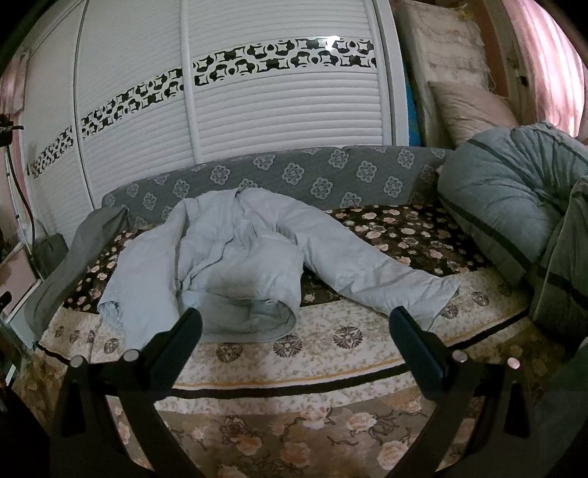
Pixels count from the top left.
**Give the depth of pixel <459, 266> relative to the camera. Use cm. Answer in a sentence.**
Pixel <459, 266> sits 46.1 centimeters from the camera.

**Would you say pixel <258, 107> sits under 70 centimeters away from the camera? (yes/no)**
No

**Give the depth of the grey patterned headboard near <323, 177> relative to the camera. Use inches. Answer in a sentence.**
The distance between the lens and the grey patterned headboard near <323, 177> is 31.8 inches.

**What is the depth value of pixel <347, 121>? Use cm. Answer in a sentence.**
Seen from the camera, pixel <347, 121> lies at a depth of 96.1 centimeters.

